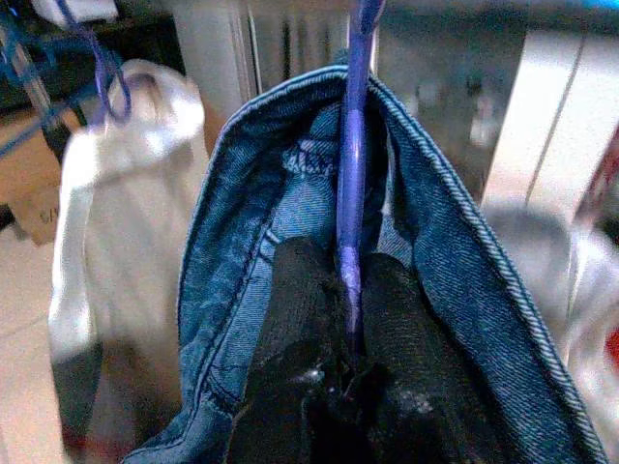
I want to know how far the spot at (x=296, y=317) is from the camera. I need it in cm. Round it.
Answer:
7 cm
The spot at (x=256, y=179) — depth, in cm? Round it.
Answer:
11 cm
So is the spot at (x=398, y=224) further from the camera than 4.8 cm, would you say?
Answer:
yes
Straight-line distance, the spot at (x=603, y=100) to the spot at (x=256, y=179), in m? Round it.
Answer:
0.46 m
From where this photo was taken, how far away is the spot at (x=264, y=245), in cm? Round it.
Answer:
12 cm
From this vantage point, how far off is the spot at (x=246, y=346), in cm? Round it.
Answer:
12 cm
